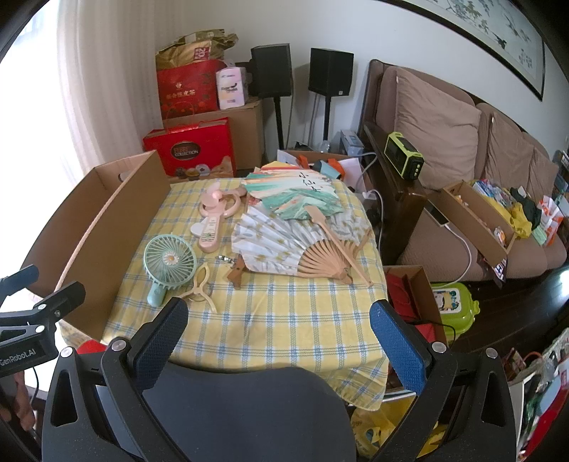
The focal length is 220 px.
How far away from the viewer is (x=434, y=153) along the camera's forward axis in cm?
71.0

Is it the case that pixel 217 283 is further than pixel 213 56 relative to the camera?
No

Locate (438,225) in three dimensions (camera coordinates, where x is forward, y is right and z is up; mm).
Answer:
(630, 570, 38)

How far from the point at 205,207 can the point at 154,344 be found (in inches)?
14.50

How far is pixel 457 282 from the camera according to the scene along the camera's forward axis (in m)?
0.58

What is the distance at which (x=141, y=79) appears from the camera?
0.51 meters

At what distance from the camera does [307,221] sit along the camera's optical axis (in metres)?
0.36

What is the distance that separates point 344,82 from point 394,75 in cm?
24.0

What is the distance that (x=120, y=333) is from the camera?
23.8cm

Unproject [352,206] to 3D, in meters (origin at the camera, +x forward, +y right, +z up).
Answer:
(0.428, 0.152, 0.060)

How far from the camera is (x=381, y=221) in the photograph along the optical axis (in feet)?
2.01

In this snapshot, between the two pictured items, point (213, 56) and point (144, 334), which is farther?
point (213, 56)

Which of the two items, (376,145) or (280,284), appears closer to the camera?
(280,284)

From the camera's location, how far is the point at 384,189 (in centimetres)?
63.1

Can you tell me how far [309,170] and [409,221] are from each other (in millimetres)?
319

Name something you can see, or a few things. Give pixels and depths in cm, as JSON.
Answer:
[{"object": "bench", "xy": [285, 320], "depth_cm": 27.0}]

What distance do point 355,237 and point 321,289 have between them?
0.379 ft

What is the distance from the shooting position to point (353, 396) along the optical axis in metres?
0.25
